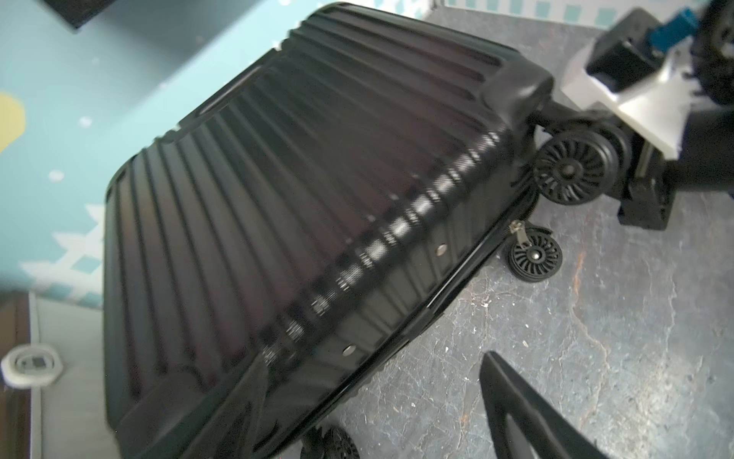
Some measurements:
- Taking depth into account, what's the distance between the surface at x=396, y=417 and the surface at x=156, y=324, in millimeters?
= 262
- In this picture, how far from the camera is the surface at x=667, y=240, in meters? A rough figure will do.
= 0.30
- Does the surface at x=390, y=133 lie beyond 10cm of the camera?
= Yes
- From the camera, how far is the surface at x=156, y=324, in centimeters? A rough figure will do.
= 17
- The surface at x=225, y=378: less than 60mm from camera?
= No
